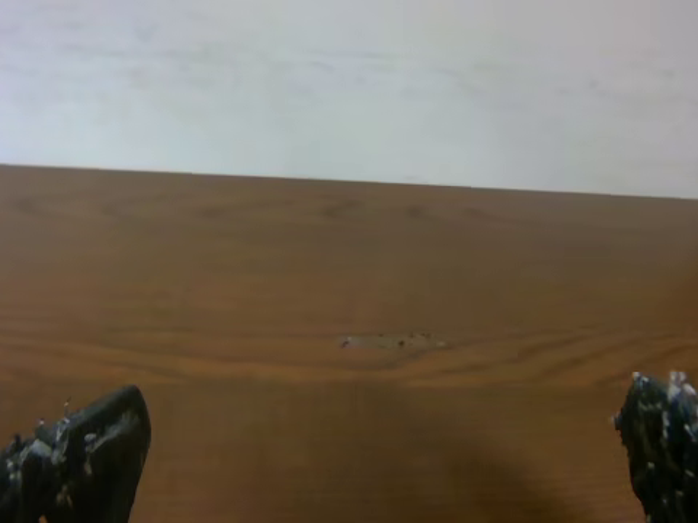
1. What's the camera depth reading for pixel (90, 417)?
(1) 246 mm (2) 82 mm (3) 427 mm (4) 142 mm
(2)
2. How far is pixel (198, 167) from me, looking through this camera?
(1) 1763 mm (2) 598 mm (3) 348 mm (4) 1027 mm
(2)
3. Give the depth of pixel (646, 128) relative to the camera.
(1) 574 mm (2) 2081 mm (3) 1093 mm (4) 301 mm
(1)
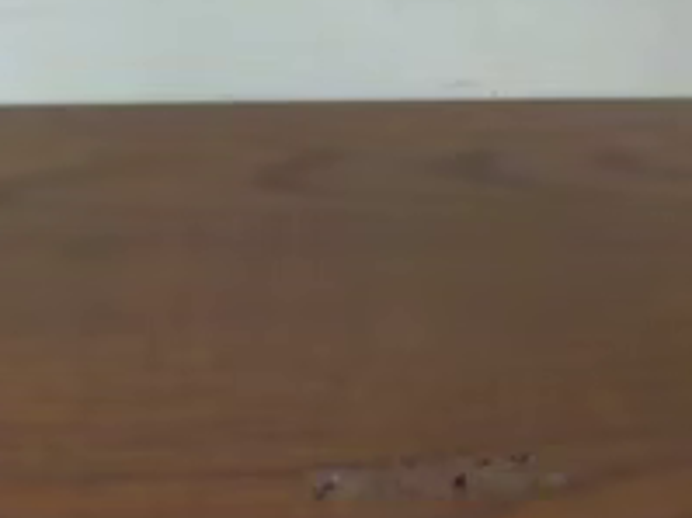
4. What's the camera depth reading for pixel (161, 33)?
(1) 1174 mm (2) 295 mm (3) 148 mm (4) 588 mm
(4)
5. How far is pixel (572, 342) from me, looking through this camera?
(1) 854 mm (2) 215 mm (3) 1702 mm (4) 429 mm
(4)
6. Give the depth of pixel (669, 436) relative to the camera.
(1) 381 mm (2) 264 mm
(1)
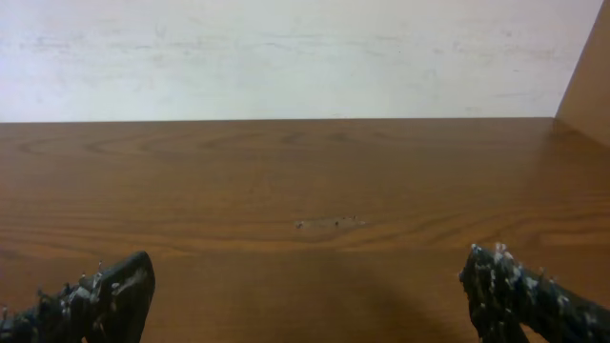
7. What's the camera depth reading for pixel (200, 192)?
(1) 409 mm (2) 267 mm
(1)
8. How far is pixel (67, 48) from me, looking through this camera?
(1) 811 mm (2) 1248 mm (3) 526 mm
(3)
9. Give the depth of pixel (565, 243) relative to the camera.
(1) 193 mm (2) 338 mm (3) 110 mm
(2)
